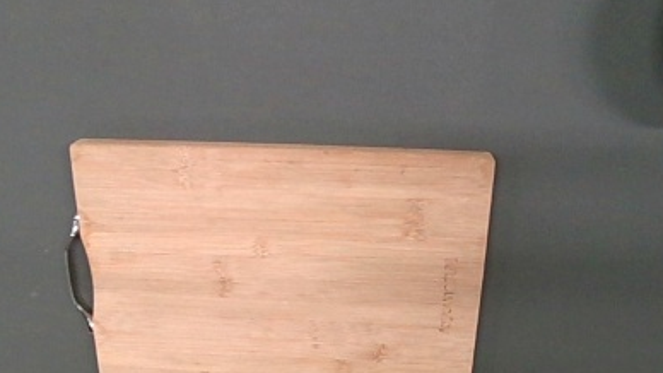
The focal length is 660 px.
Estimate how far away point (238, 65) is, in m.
0.501
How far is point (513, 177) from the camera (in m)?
0.516
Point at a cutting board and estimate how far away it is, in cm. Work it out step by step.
Position in the image: (301, 276)
Endpoints: (92, 270), (481, 284)
Size in the image = √((481 − 92)² + (284 − 270)²) = 389 px
Actual size ≈ 32.5 cm
Depth = focal length × actual size ÷ size in the image = 660 × 32.5 ÷ 389 = 55.1 cm
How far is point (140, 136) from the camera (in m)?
0.526
